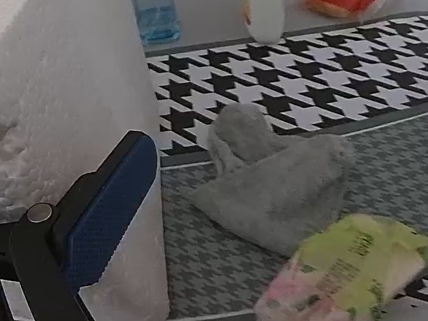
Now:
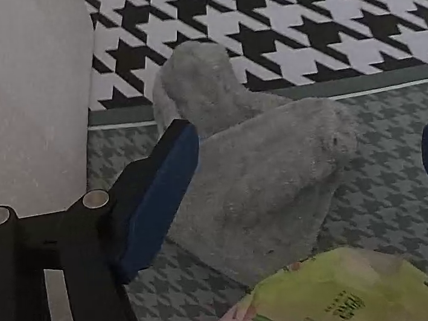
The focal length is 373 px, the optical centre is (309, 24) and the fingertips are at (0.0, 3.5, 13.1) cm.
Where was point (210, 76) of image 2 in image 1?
[251, 125]
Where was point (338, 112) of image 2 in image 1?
[341, 140]
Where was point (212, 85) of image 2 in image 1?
[253, 131]
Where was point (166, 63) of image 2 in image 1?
[214, 120]
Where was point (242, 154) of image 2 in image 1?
[279, 172]
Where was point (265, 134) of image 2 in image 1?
[293, 158]
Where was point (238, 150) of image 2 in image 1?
[276, 169]
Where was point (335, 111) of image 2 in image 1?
[339, 140]
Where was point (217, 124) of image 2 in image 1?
[258, 155]
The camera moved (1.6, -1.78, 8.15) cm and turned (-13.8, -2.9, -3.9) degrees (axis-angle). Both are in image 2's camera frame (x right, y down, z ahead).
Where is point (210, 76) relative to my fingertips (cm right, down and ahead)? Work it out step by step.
Same point in image 1: (251, 125)
Lens distortion: small
Without the rotation = (251, 125) rotated by (13.8, 2.9, 3.9) degrees = (268, 29)
Parallax in x = 268 - 210 = 58 px
Pixels from centre = 268 - 309 = -41 px
Depth = (focal length * move right - pixels from centre * move ahead) / parallax = (373 * 1.6 - (-41) * 8.15) / 58 = (596.8 - (-334.15)) / 58 = 930.95 / 58 = 16.1 cm
Right of the camera = (x - centre x) * depth / focal length = (210 - 309) * 16.1 / 373 = -4.3 cm
Down from the camera = (y - centre y) * depth / focal length = (76 - 24) * 16.1 / 373 = 2.2 cm
From the fingertips = (right, down, depth) - fingertips = (-4.3, 2.2, 16.1) - (0.0, 3.5, 13.1) = (-4.3, -1.3, 3.0) cm
Between the fingers? no
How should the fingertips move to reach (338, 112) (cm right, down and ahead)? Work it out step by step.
Same point in image 1: (341, 140)
Lens distortion: too large to triangulate
Depth ~ 15.5 cm
Right of the camera = (x - centre x) * depth / focal length = (338 - 309) * 15.5 / 373 = 1.2 cm
Down from the camera = (y - centre y) * depth / focal length = (112 - 24) * 15.5 / 373 = 3.7 cm
From the fingertips = (right, down, depth) - fingertips = (1.2, 3.7, 15.5) - (0.0, 3.5, 13.1) = (1.2, 0.2, 2.4) cm
Between the fingers? no
